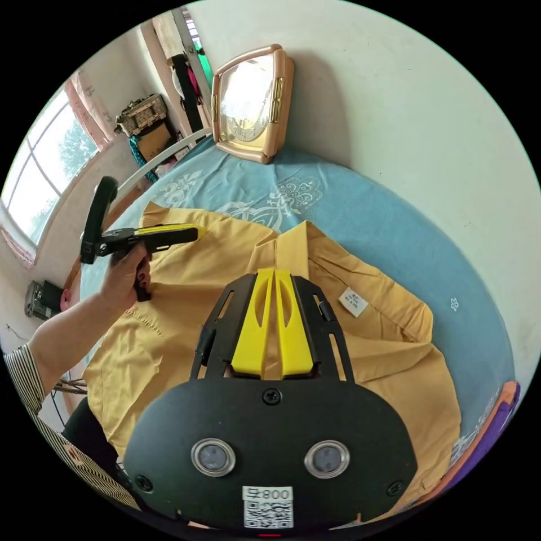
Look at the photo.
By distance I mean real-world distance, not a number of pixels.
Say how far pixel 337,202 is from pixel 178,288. 14.5 in
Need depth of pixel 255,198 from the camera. 14.1 in
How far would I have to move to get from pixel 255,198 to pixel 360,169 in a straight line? 12.0 in
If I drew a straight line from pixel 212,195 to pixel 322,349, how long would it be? 18.1 in
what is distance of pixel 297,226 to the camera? 9.5 in
